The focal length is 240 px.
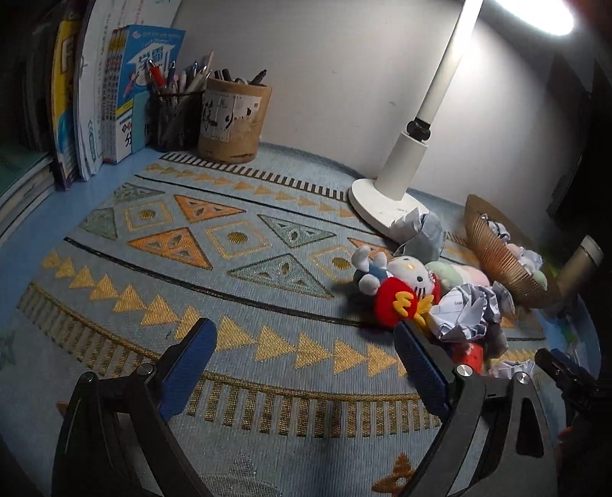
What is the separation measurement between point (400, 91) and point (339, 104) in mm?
106

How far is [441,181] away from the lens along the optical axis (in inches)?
15.15

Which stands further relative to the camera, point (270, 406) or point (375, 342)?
point (375, 342)

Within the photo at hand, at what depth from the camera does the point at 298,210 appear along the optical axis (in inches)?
10.55

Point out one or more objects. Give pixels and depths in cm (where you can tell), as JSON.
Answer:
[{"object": "mesh pen cup", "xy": [172, 119]}, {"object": "Hello Kitty plush", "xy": [398, 287], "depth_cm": 16.7}, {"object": "wooden pen pot", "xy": [233, 122], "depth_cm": 26.7}]

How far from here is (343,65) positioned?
273mm

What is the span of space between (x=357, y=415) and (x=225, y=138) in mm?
336

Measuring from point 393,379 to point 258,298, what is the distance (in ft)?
0.388

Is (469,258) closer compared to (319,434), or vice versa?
(319,434)

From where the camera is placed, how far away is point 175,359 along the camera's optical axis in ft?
0.233

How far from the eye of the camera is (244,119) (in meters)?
0.270

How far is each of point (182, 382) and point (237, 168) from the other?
296mm

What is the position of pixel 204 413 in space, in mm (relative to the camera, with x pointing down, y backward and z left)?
(89, -101, 55)

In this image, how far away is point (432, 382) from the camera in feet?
0.220

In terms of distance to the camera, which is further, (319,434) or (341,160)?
(341,160)

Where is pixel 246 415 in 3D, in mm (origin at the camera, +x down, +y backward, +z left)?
(91, -108, 32)

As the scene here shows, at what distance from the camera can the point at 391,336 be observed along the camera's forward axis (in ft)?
0.577

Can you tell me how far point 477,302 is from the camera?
154 millimetres
